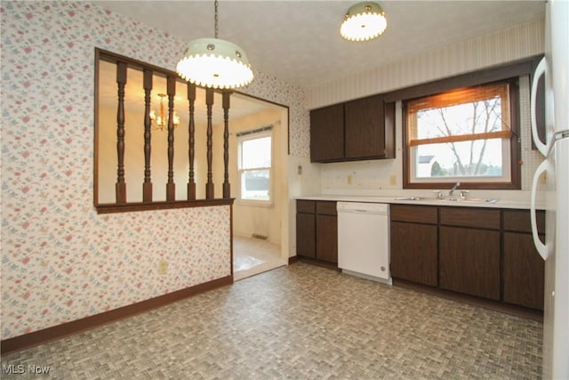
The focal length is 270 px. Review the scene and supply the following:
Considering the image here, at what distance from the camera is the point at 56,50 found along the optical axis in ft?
6.18

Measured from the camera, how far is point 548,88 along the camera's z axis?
3.56 ft

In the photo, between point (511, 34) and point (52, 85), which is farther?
point (511, 34)

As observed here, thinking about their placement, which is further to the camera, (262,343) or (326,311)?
(326,311)

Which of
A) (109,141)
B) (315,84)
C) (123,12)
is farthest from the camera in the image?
(109,141)

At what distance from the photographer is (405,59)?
297 centimetres

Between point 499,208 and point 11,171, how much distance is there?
11.7 feet

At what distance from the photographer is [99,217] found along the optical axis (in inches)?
81.8

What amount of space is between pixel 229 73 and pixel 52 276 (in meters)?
1.86

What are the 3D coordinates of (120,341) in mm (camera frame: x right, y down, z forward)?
(-1136, 1047, 1851)

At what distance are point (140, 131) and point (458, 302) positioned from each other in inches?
224

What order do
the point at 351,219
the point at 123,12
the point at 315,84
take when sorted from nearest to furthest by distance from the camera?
1. the point at 123,12
2. the point at 351,219
3. the point at 315,84

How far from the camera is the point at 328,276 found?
10.4ft

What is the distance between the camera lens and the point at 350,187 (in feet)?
12.6

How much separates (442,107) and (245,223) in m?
3.95

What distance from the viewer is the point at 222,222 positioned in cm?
291

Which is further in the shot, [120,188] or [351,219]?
[351,219]

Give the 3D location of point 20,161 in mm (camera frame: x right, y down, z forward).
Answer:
(-1734, -186, 1751)

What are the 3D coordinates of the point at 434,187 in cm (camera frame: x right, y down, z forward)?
(172, -3, 306)

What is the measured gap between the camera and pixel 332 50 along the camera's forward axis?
9.16 feet

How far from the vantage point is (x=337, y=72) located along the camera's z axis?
3346mm

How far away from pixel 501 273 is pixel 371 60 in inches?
95.6

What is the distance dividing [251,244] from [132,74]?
312cm
